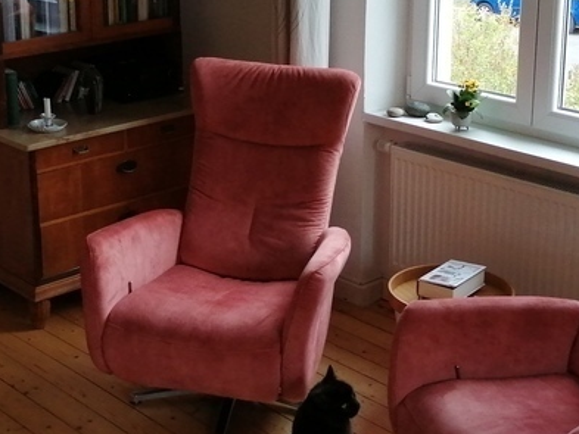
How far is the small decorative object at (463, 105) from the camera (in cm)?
416.1
